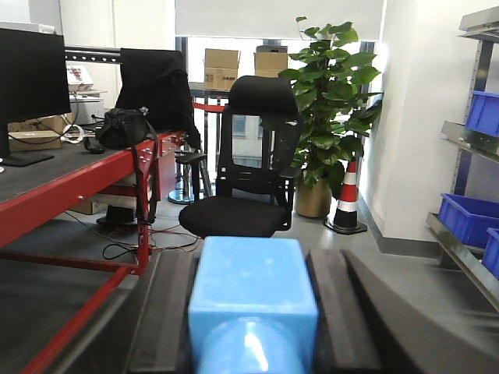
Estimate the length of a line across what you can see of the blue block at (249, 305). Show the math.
Physical size: about 2.7 cm
Edge pixels: (189, 305), (316, 305)
Size in pixels = 316 - 189 = 127 px
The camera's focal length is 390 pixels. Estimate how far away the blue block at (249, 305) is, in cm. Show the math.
Depth = focal length * physical size / size in pixels = 390 * 2.7 / 127 = 8.3 cm
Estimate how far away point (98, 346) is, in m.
0.07
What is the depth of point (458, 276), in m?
2.17
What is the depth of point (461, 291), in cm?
203.7
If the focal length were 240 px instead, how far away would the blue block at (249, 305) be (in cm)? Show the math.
Depth = focal length * physical size / size in pixels = 240 * 2.7 / 127 = 5.1 cm
